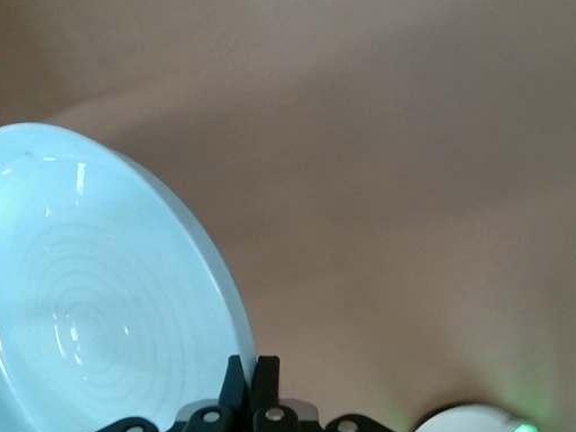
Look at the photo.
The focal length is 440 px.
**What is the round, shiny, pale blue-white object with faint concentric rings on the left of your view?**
A plate

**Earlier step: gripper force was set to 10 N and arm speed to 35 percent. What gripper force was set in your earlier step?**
10 N

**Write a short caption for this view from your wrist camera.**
A black gripper at the rim of a glossy pale plate, with a plain beige-brown surface behind it.

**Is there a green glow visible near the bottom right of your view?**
Yes, there is.

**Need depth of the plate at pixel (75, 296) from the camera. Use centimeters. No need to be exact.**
~19 cm.

